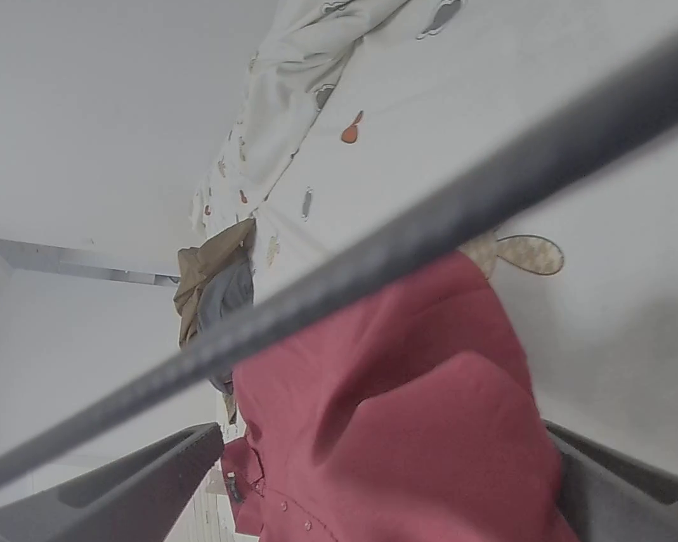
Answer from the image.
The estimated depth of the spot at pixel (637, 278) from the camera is 0.085 meters.
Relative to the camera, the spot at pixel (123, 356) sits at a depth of 2.791 meters.
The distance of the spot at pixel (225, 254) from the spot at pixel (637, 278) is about 0.767 meters.
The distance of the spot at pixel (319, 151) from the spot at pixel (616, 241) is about 0.364 meters.
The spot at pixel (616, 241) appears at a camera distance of 0.093 meters.
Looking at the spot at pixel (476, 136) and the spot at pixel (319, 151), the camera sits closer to the spot at pixel (476, 136).
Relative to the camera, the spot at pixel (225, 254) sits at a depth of 0.756 meters.
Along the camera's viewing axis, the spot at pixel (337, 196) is 0.326 meters out.
